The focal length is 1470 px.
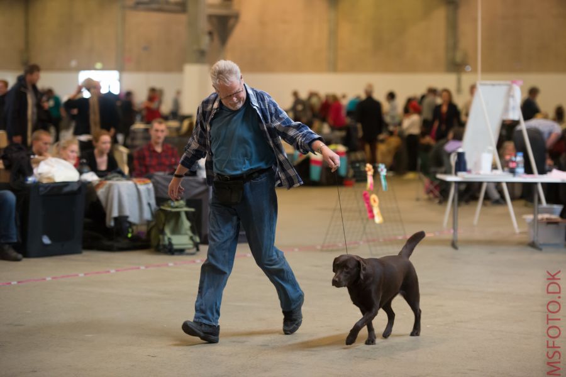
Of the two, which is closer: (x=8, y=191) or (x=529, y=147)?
(x=8, y=191)

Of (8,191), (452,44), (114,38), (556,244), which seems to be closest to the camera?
(8,191)

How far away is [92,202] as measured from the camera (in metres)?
13.4

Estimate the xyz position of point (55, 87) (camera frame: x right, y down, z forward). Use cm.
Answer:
(-693, -307, 4482)

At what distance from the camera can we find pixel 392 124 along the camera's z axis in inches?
1271

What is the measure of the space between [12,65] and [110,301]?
36.9 m

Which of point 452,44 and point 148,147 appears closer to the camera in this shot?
point 148,147

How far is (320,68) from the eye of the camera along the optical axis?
127 feet

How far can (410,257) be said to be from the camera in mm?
12589

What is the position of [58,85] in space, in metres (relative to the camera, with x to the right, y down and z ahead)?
(-6.84, -3.15, 44.84)

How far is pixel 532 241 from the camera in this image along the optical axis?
13798mm

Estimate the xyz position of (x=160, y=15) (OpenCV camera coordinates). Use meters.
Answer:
(-3.60, -5.07, 43.12)

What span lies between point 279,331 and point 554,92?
27.8 meters

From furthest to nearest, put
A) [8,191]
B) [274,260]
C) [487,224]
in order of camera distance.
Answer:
[487,224] > [8,191] > [274,260]

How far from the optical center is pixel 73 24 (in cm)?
4497

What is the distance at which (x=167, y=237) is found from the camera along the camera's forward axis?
12.8 m

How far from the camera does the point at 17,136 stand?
54.5ft

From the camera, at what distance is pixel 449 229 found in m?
16.0

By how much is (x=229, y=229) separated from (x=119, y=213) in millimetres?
5430

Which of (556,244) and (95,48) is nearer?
(556,244)

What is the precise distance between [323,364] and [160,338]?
1.21m

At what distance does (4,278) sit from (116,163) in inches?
147

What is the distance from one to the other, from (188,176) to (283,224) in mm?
3041
